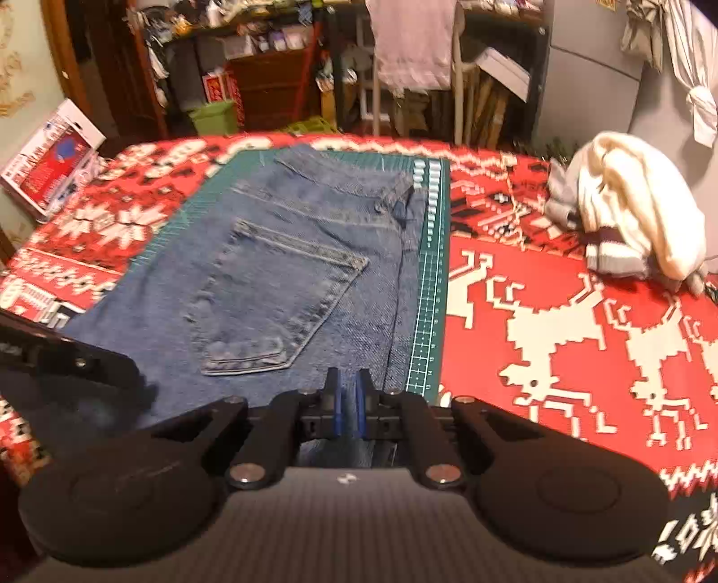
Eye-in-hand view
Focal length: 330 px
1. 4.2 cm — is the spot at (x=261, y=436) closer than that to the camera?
No
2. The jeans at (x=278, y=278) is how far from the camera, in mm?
Around 240 mm
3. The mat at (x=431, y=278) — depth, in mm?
Around 254 mm
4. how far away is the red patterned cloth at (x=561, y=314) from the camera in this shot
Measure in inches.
Around 8.8 in
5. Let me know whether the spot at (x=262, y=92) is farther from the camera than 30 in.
Yes
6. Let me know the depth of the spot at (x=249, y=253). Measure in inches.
Around 10.1 in
